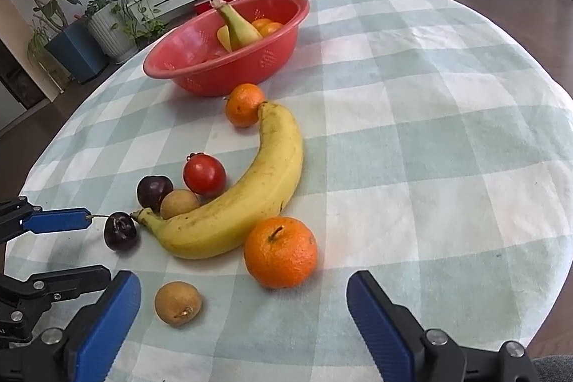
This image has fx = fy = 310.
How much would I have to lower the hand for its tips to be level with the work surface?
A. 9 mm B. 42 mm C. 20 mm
B

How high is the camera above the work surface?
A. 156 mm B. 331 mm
A

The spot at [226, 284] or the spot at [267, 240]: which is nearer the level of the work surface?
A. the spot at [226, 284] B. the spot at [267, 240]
A

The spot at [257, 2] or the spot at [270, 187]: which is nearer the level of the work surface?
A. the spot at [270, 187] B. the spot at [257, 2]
A

